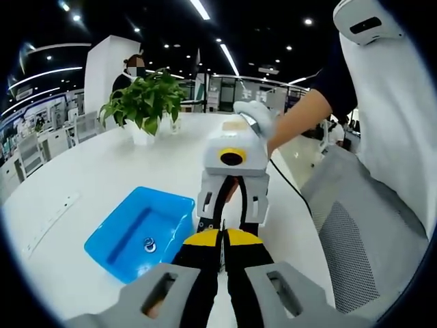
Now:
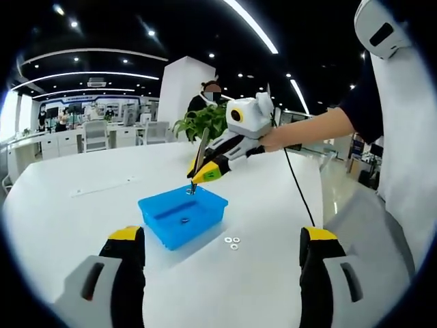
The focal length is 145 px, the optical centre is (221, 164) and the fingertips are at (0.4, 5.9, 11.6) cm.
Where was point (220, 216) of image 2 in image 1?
[190, 222]
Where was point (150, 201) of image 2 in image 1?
[98, 236]
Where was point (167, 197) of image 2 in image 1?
[117, 218]
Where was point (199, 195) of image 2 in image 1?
[151, 199]
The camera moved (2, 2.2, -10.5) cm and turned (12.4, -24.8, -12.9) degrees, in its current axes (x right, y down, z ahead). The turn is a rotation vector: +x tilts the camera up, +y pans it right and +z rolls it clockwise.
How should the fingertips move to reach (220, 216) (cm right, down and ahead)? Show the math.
Match in image 1: (190, 222)
Lens distortion: small
With the camera's turn undone = (190, 222) rotated by (-12.4, 24.8, 12.9) degrees = (236, 259)
Disparity in y = 259 − 216 = 43 px
Pixels from centre = 259 − 164 = 95 px
Depth = (focal length × move down − pixels from centre × move ahead) ÷ disparity = (145 × 2.2 − 95 × (-10.5)) ÷ 43 = (319 − (-997.5)) ÷ 43 = 1316.5 ÷ 43 = 30.6 cm
Right of the camera ≈ -0.3 cm
Down from the camera ≈ 11.5 cm
Offset = (right, down, depth) − fingertips = (-0.3, 11.5, 30.6) − (0.4, 5.9, 11.6) = (-0.7, 5.6, 19.0) cm
Is that point where the fingertips would close? no
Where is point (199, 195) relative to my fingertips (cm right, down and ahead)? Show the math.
Match in image 1: (151, 199)
Lens distortion: small
With the camera's turn undone = (151, 199) rotated by (-12.4, 24.8, 12.9) degrees = (207, 219)
Disparity in y = 219 − 195 = 24 px
Pixels from centre = 219 − 164 = 55 px
Depth = (focal length × move down − pixels from centre × move ahead) ÷ disparity = (145 × 2.2 − 55 × (-10.5)) ÷ 24 = (319 − (-577.5)) ÷ 24 = 896.5 ÷ 24 = 37.4 cm
Right of the camera ≈ -5.9 cm
Down from the camera ≈ 8.3 cm
Offset = (right, down, depth) − fingertips = (-5.9, 8.3, 37.4) − (0.4, 5.9, 11.6) = (-6.3, 2.4, 25.8) cm
Is that point where the fingertips would close? no
